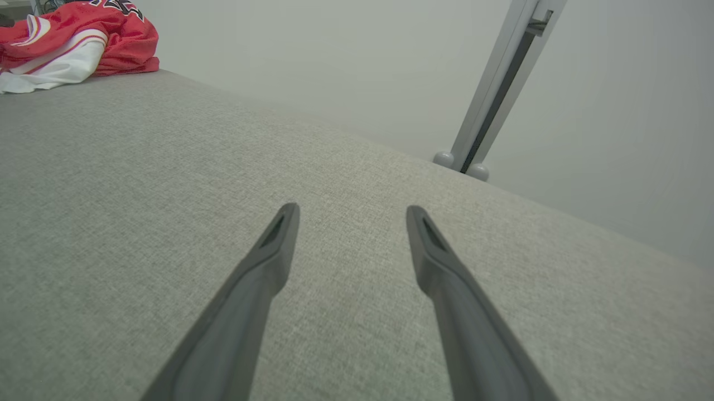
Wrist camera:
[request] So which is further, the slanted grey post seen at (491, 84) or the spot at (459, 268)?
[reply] the slanted grey post seen at (491, 84)
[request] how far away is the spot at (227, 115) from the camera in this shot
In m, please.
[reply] about 0.284 m
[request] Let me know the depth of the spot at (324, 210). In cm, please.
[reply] about 18.3 cm
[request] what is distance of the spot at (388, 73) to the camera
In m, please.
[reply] about 0.514 m
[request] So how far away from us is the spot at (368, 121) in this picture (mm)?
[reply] about 584 mm
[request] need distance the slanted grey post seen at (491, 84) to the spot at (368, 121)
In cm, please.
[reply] about 24.0 cm
